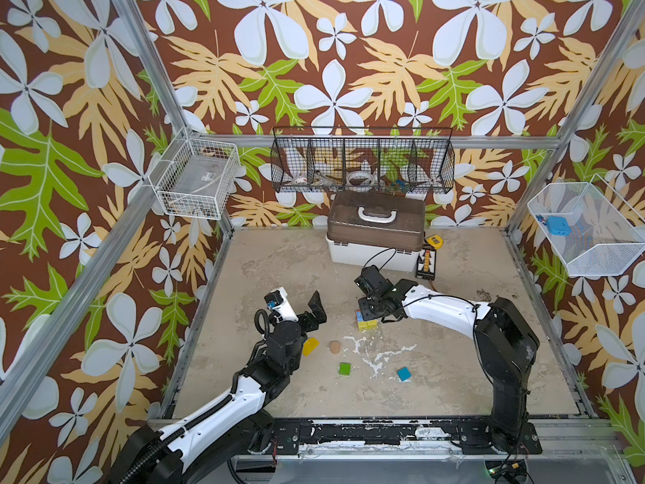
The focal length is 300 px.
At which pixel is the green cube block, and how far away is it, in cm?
(344, 368), 87.1 cm
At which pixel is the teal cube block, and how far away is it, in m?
(404, 374), 0.863 m
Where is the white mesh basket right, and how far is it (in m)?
(606, 236), 0.792 m
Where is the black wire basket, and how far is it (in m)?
(345, 160), 0.985 m
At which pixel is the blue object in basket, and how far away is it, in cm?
(558, 225), 87.0 cm
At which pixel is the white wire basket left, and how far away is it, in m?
(198, 178), 0.873 m
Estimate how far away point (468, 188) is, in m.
1.116
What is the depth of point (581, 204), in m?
0.883
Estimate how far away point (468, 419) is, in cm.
78.7
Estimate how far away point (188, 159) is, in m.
0.923
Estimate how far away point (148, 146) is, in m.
0.783
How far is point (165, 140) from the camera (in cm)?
85.5
